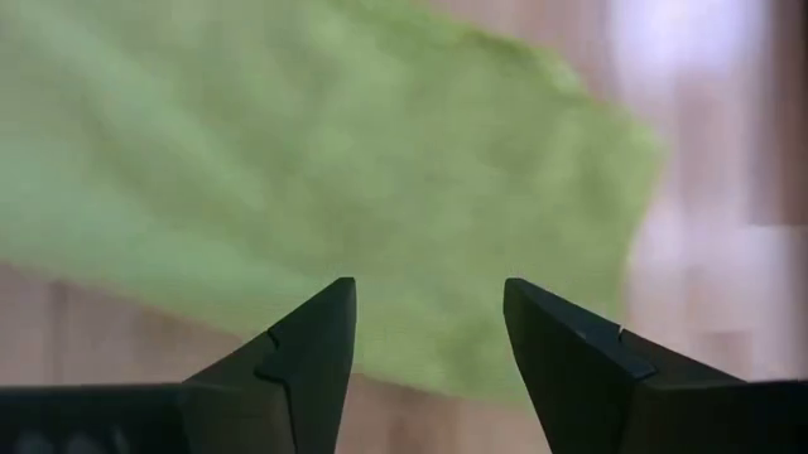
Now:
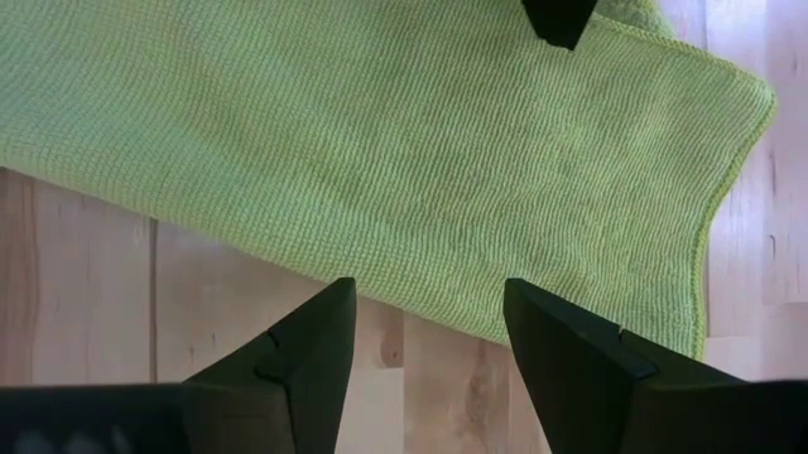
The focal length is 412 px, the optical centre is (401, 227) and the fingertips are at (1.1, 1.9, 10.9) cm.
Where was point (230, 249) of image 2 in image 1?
[146, 310]
